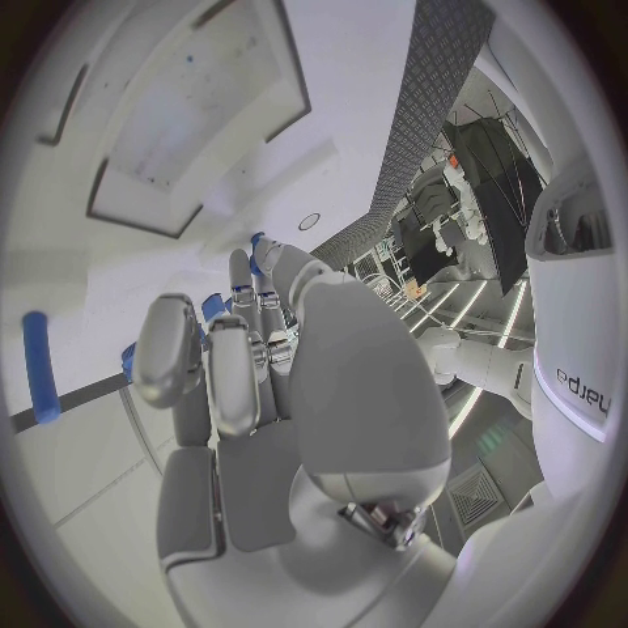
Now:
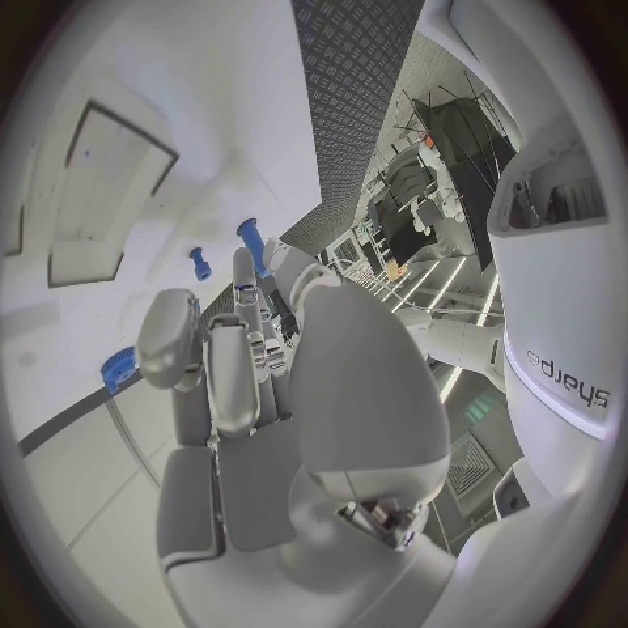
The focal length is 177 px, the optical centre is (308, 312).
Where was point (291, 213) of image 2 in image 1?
[344, 218]
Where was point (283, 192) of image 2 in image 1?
[348, 194]
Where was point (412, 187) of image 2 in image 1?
[437, 206]
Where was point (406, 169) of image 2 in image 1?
[431, 187]
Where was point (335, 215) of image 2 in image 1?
[375, 227]
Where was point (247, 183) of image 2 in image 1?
[326, 175]
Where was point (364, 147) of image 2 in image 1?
[418, 162]
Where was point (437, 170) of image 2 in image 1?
[461, 190]
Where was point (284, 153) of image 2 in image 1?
[363, 154]
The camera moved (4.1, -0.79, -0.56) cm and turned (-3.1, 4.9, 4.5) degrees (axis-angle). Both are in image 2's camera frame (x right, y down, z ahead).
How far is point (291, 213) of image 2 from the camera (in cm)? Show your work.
Same point in image 1: (344, 218)
Lens distortion: too large to triangulate
Depth ≈ 20.5 cm
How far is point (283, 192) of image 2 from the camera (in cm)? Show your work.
Same point in image 1: (348, 194)
Lens distortion: too large to triangulate
Depth ≈ 15.3 cm
